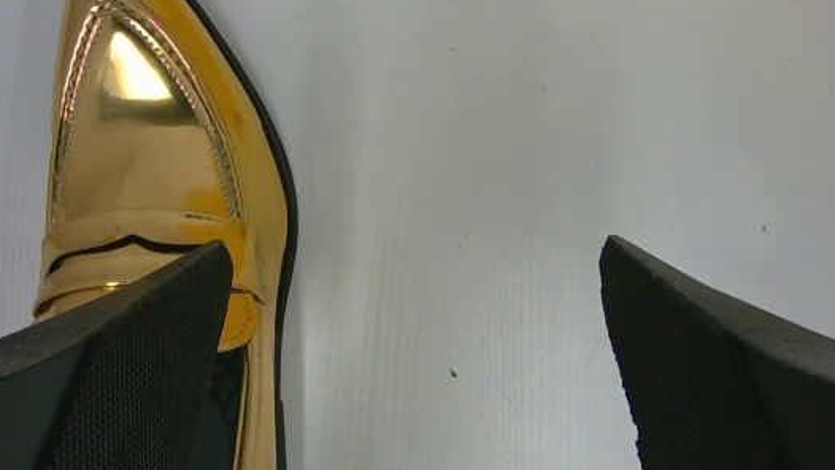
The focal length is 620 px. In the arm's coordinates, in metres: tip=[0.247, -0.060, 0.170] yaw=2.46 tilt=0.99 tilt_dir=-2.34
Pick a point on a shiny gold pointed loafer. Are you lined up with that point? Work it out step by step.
Shiny gold pointed loafer: pixel (170, 162)
Where the gripper would land if lowered vertically: (374, 244)
Error right in the image ≈ -0.085 m
Error up in the image ≈ 0.034 m
Image right, in the arm's axes = (cos(yaw), sin(yaw)) = (cos(2.46), sin(2.46)) = (-0.777, 0.630)
Image up, in the arm's axes = (-sin(yaw), cos(yaw)) = (-0.630, -0.777)
Move = error right × image right + error up × image up = -0.085 × (-0.777, 0.630) + 0.034 × (-0.630, -0.777) = (0.045, -0.080) m
Target = tip + move = (0.247, -0.060) + (0.045, -0.080) = (0.292, -0.140) m
Length of the move = √(0.045² + (-0.080)²) = 0.092 m
Lined up (within 0.02 m)? 0.092 ≥ 0.02, so no
